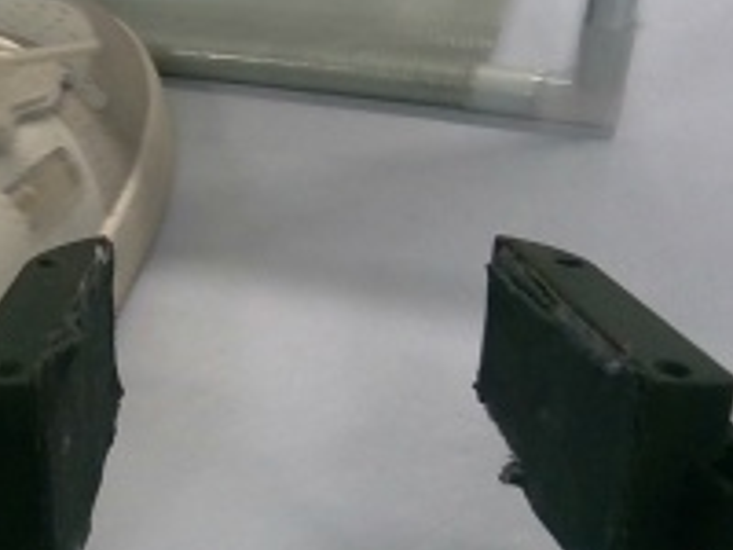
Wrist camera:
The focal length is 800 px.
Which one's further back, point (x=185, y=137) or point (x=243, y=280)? point (x=185, y=137)
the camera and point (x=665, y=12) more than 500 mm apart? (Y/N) N
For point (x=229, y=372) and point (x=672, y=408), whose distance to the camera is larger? point (x=229, y=372)
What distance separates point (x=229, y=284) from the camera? approximately 177 mm
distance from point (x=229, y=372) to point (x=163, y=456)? approximately 22 mm
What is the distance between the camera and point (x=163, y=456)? approximately 151 mm
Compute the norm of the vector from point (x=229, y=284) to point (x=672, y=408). approximately 119 mm
